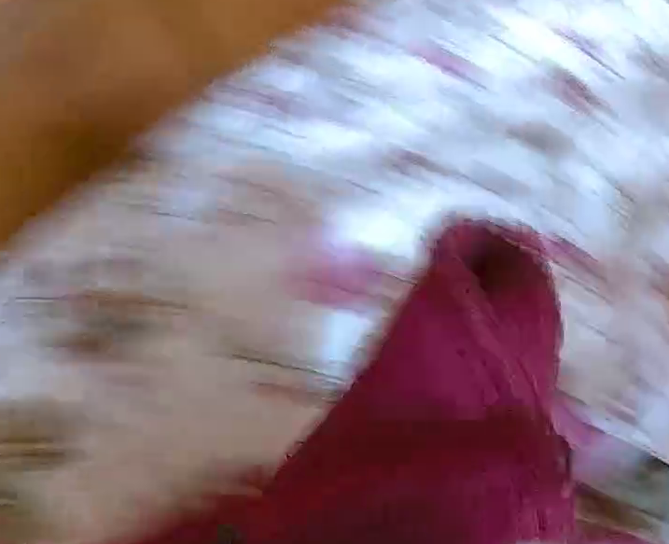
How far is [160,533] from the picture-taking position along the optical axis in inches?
6.16

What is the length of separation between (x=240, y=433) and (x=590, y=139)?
20.4 cm

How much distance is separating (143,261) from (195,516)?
0.414 ft

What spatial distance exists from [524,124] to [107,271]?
0.207m

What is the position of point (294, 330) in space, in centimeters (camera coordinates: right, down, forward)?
(-1.4, 2.1, 20.3)

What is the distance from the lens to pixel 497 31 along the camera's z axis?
32.6cm

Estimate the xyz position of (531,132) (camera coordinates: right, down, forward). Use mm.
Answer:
(93, -69, 256)

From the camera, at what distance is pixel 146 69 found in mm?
421

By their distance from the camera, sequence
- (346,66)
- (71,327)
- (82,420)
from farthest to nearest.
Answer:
(346,66) > (71,327) > (82,420)

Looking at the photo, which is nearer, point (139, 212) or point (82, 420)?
point (82, 420)

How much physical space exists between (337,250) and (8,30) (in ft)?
0.979

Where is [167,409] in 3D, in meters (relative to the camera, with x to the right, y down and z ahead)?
(-0.058, 0.047, 0.190)

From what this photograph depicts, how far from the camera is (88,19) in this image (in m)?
0.372

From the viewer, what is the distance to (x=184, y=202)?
26.8 cm

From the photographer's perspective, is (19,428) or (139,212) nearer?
(19,428)

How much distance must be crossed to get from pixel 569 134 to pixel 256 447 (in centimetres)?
20.0

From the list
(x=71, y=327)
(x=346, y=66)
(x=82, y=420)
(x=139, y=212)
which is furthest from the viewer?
(x=346, y=66)

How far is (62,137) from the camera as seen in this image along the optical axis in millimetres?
391

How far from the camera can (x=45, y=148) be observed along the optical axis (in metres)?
0.385

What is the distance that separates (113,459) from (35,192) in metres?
0.287

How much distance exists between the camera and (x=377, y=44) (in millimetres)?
334

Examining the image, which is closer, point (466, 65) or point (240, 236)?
point (240, 236)

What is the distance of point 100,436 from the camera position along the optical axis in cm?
18.8
